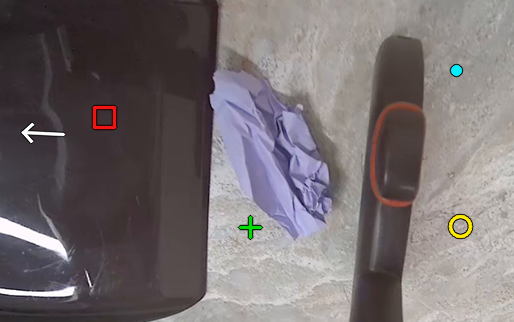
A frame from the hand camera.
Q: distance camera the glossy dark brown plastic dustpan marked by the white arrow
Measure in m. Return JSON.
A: {"value_m": 0.24}
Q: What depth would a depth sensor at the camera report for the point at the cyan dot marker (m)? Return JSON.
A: {"value_m": 0.24}
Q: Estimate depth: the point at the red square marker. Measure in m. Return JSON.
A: {"value_m": 0.24}
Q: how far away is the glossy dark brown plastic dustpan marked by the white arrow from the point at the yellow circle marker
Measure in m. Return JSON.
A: {"value_m": 0.24}
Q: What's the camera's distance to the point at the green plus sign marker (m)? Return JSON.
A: {"value_m": 0.27}
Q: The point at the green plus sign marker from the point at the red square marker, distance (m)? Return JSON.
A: {"value_m": 0.09}
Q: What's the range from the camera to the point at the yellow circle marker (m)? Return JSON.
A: {"value_m": 0.27}
